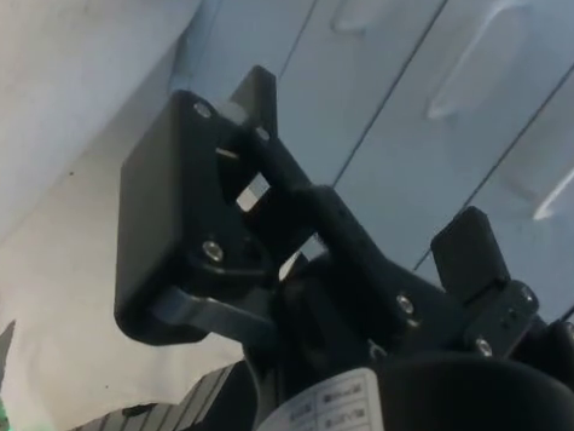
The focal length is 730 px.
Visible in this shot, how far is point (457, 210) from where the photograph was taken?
0.396 metres

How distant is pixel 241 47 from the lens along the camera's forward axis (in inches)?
19.69

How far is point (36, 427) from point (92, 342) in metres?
0.103

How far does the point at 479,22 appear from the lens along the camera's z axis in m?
0.370

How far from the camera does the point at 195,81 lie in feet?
1.779

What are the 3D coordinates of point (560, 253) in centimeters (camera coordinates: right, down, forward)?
(13.0, 1.8, 35.7)

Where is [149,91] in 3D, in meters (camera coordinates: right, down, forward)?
(-0.103, -0.092, 0.551)

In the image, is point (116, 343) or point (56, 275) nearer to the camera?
point (56, 275)

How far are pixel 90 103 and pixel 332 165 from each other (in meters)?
0.178

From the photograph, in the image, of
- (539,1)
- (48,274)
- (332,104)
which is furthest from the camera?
(48,274)

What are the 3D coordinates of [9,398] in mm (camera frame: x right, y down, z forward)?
(-262, 172, 679)

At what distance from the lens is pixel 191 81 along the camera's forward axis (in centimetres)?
54.6

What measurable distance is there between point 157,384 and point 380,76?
629 millimetres

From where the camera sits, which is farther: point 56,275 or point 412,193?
point 56,275

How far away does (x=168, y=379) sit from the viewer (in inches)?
36.89

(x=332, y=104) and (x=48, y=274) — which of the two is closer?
(x=332, y=104)

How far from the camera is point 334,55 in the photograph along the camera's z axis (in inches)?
17.38

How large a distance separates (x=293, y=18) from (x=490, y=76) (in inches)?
5.60

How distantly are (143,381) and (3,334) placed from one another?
11.60 inches

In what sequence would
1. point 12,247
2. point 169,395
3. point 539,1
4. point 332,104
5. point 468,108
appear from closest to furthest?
point 539,1, point 468,108, point 332,104, point 12,247, point 169,395

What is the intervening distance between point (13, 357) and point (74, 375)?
14.7 centimetres

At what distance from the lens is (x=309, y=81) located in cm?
45.9

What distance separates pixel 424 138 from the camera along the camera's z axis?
405 mm
